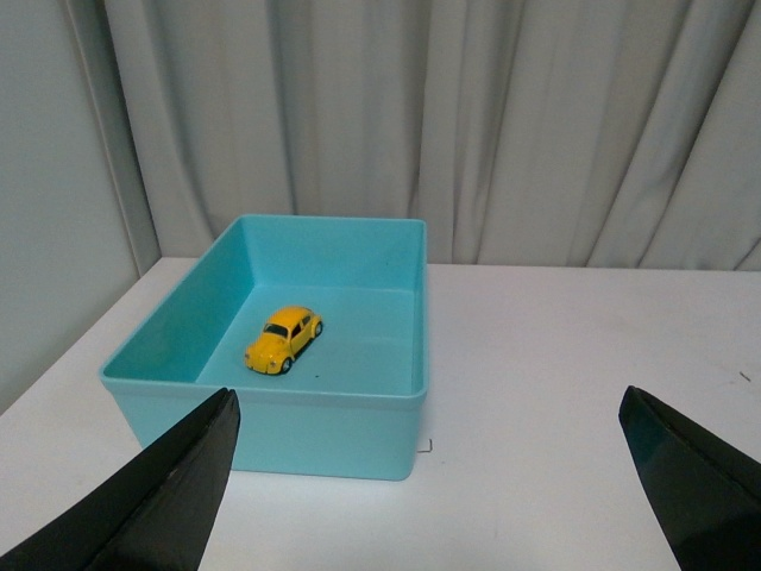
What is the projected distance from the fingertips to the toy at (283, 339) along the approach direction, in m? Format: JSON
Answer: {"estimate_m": 0.311}
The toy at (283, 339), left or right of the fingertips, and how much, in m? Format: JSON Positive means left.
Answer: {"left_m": 0.105}
